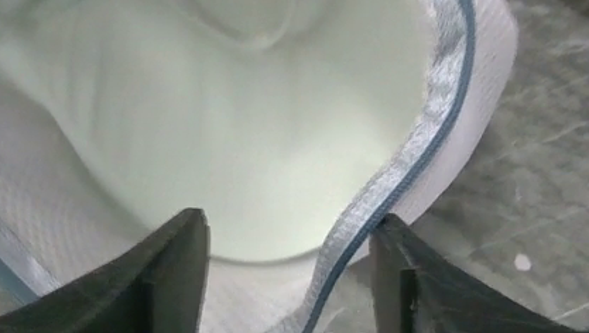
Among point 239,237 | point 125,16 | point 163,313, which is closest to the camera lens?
point 163,313

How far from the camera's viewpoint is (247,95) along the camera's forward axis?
205mm

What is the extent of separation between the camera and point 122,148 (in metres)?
0.21

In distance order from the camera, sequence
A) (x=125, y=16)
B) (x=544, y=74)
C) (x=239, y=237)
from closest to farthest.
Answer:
(x=125, y=16)
(x=239, y=237)
(x=544, y=74)

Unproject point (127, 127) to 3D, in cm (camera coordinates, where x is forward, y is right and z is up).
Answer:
(20.9, -5.6, 1.3)

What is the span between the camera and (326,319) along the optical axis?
29.2 cm

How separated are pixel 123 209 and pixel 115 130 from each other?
29 mm

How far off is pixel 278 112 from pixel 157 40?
0.150 feet

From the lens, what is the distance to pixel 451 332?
0.07 m

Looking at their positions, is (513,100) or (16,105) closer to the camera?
(16,105)

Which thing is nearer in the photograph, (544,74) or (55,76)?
(55,76)

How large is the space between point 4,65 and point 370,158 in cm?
12.0

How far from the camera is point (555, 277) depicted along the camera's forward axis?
267 mm

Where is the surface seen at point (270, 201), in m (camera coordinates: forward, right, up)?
(0.213, -0.008, -0.012)

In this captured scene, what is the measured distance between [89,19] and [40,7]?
0.048ft

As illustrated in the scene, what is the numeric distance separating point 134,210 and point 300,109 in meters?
0.07

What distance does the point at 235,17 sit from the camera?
0.19 metres

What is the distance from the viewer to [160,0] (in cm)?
18.9

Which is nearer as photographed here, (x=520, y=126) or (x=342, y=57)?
(x=342, y=57)

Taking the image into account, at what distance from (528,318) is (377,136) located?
0.403 feet

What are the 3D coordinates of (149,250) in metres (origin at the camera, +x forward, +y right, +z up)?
(0.115, -0.027, -0.015)

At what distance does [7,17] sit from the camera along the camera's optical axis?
0.19 meters

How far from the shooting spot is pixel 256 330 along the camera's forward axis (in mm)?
176
